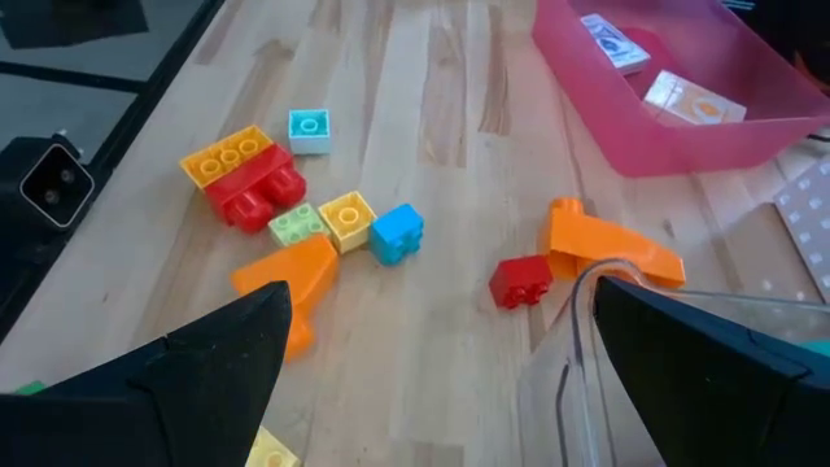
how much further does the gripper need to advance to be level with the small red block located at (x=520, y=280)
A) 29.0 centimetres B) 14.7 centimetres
B
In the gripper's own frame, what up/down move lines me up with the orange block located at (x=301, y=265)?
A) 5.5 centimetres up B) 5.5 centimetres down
B
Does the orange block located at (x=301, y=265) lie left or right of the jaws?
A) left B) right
A
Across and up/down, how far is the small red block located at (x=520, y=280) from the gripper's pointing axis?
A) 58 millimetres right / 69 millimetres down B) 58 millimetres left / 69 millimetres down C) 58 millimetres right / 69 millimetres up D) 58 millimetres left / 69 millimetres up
A
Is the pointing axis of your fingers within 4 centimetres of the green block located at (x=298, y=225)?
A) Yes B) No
B
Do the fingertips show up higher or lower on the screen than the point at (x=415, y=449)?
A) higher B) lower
A
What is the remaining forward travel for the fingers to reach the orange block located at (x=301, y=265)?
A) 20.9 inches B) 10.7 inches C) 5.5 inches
C
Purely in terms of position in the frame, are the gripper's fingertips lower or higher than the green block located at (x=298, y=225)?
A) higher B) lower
B
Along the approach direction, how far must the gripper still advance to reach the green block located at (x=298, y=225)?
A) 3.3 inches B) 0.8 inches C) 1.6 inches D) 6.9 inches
D
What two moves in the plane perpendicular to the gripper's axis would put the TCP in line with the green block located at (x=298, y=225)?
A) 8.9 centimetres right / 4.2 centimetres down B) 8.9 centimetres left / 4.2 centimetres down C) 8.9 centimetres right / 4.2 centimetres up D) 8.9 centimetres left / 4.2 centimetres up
B
